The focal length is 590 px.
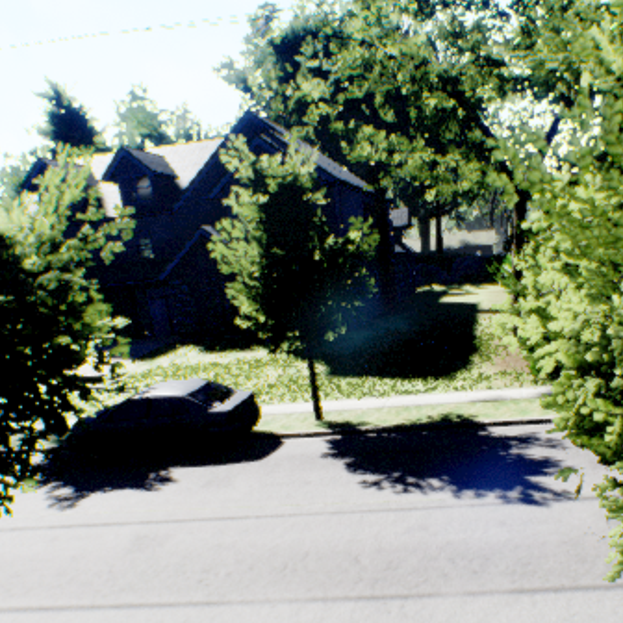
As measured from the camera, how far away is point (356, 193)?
33.0 meters

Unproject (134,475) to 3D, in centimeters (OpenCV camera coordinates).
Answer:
(-400, 391, 1423)

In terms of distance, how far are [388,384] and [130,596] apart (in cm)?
1267

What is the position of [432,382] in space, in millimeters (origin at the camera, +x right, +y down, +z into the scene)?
(4114, 2443, 19347)

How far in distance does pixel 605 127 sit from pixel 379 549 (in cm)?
757

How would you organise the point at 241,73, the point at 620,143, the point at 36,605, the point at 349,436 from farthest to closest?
the point at 241,73 → the point at 349,436 → the point at 36,605 → the point at 620,143

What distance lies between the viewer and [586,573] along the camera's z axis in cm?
691

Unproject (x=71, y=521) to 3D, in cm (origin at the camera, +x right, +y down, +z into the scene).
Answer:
(-452, 413, 1186)

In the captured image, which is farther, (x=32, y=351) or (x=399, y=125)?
(x=399, y=125)

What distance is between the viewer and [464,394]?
17.1 meters

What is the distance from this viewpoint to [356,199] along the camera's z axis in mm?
32879

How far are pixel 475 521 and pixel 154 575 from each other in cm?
503

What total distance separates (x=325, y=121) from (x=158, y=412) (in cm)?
6069

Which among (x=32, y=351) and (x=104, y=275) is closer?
(x=32, y=351)

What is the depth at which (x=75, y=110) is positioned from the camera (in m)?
69.9

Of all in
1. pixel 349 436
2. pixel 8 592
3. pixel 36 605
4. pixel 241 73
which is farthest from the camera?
pixel 241 73

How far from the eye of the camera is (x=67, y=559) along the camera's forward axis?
33.4 ft

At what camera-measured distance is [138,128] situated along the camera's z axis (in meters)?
88.9

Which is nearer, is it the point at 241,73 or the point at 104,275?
the point at 104,275

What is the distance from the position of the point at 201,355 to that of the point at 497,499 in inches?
833

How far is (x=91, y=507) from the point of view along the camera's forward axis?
12.5 metres

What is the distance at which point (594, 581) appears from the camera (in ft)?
22.0

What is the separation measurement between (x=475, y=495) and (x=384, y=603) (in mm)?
3474
